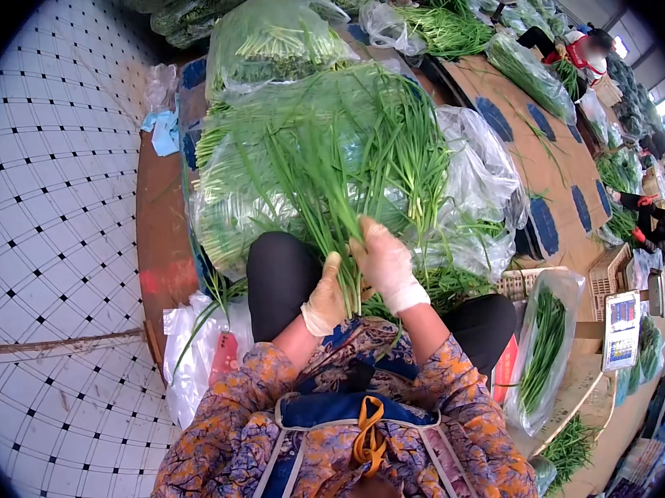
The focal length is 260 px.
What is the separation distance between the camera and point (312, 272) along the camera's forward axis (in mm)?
468

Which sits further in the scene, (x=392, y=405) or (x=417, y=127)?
(x=417, y=127)

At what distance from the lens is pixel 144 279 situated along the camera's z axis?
774 mm

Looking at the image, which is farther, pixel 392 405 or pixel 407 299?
pixel 407 299

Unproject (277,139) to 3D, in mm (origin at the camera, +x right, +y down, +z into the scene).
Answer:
(-117, -239, 510)

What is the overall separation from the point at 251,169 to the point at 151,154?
0.80m

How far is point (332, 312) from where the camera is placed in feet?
1.34

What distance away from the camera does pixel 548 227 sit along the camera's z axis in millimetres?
739

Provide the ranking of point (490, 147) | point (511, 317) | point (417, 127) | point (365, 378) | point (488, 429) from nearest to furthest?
point (488, 429) < point (365, 378) < point (511, 317) < point (417, 127) < point (490, 147)

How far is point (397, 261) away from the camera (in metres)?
0.35

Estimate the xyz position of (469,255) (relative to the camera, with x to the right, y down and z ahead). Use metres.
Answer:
(0.386, 0.014, 0.649)

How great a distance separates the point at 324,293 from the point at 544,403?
0.65 meters

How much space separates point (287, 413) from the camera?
0.24m

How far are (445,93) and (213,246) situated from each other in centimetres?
113.2

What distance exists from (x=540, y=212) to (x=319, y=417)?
3.380 ft

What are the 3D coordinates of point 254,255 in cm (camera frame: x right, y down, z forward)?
(-13.8, 1.0, 44.1)

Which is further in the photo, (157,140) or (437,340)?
(157,140)

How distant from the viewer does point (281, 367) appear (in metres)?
0.35

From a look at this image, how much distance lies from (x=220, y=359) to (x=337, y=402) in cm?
45.0

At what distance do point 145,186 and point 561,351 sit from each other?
5.133 ft

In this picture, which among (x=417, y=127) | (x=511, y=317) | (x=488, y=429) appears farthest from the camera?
(x=417, y=127)

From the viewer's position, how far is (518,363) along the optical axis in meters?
0.47

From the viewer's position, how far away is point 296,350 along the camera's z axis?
36.9 cm
